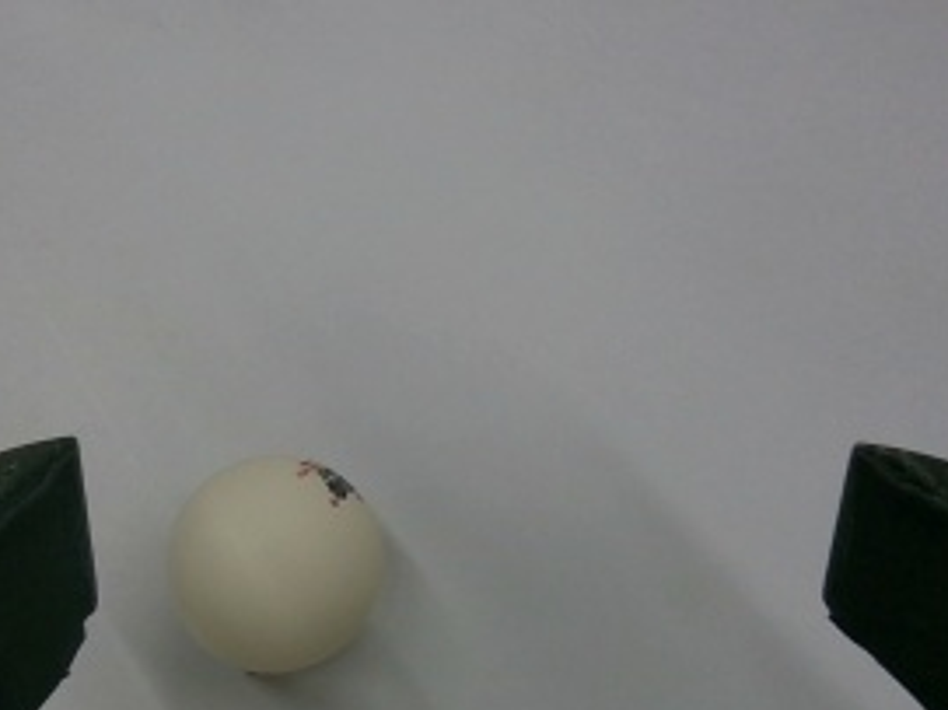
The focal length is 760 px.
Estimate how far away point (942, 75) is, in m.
0.281
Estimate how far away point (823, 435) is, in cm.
19.6
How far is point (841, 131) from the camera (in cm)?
25.7
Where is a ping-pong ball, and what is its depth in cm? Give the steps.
Pixel: (278, 543)
Endpoints: (278, 459), (278, 673)
Apparent size = 673 - 459 = 214 px
True size ≈ 3.7 cm
Distance = focal length * true size / apparent size = 760 * 3.7 / 214 = 13.1 cm
